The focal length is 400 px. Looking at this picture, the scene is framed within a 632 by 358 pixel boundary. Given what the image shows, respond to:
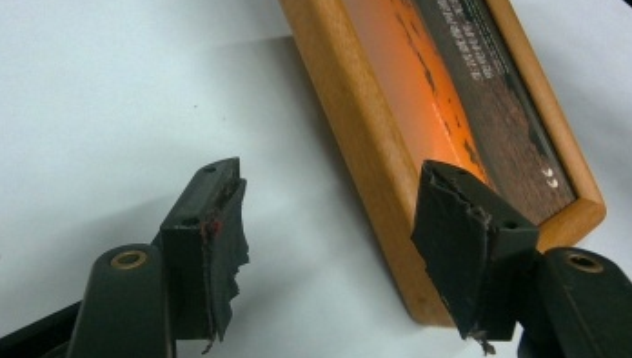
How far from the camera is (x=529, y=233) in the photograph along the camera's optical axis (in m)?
0.074

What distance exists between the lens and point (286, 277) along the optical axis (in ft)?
0.452

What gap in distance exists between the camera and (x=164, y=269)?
0.067 m

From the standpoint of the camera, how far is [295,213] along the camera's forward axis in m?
0.152

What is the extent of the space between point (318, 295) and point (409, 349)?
0.125 feet

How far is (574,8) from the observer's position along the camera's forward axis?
367mm

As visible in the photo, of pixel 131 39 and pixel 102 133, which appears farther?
pixel 131 39

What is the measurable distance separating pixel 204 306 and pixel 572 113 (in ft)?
0.931

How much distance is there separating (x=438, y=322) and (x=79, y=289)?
117 mm

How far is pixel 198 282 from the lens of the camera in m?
0.072

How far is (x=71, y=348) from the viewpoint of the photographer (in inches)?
1.97

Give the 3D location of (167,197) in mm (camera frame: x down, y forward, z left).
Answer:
(6, 136, 52)

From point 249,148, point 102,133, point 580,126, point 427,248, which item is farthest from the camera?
point 580,126

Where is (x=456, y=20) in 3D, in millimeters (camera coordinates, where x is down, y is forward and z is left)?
(-72, 183, -64)

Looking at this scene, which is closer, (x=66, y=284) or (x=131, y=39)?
(x=66, y=284)

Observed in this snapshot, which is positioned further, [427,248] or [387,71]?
[387,71]

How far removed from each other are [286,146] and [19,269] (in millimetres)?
101

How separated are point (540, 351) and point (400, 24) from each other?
0.436 ft

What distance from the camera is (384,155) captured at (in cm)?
13.7

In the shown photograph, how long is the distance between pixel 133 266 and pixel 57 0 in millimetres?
152

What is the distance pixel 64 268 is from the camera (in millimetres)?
113

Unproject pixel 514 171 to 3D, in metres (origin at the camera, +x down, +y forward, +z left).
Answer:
(-0.003, 0.173, -0.085)

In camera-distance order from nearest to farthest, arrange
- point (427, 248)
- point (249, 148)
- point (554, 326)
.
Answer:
point (554, 326)
point (427, 248)
point (249, 148)
